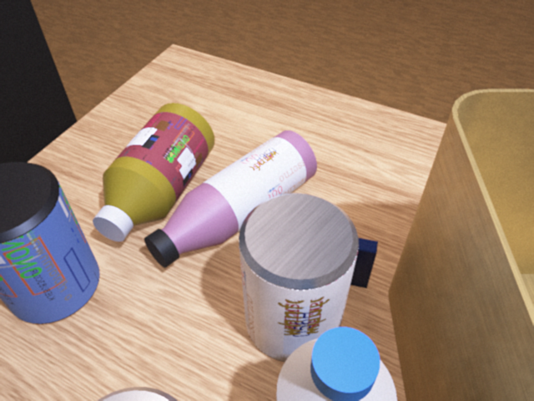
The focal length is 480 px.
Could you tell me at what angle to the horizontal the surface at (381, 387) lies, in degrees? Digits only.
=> 58
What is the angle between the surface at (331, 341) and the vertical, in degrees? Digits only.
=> 90
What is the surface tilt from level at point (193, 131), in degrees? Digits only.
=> 47
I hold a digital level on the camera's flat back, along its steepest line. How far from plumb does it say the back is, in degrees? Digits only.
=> 48
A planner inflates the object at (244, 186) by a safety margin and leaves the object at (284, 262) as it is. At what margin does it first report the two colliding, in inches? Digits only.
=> 2
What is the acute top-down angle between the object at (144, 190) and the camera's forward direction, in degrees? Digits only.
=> 22
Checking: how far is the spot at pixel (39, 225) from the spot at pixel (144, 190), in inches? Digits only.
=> 4
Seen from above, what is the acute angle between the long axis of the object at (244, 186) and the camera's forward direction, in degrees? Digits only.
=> 46
